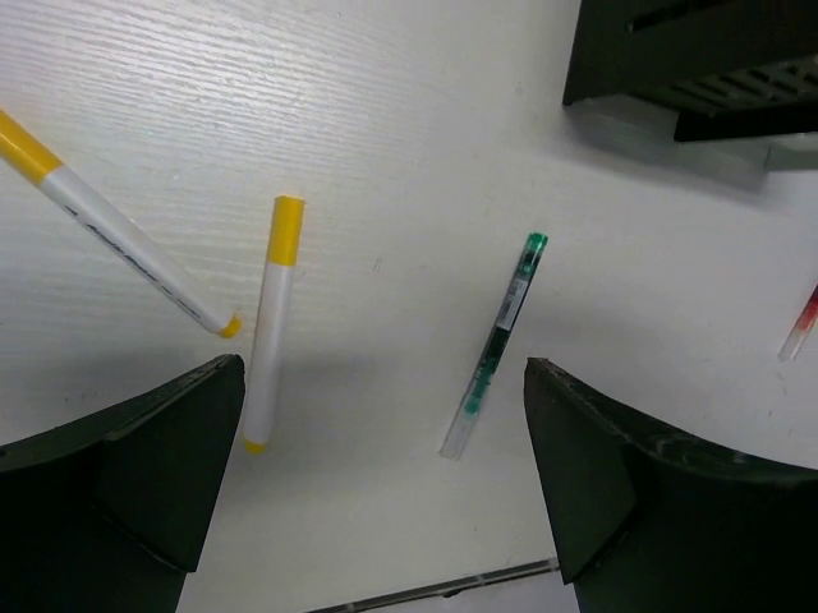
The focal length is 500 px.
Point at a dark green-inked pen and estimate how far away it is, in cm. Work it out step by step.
Pixel: (497, 345)
Edge pixels: (449, 457), (541, 234)
Apparent size = sqrt((541 - 449)^2 + (457 - 234)^2) = 241 px
Actual size ≈ 14.3 cm
Depth = focal length * actual size / apparent size = 500 * 14.3 / 241 = 29.7 cm
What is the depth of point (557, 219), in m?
0.299
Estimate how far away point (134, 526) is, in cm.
9.0
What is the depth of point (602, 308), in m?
0.333
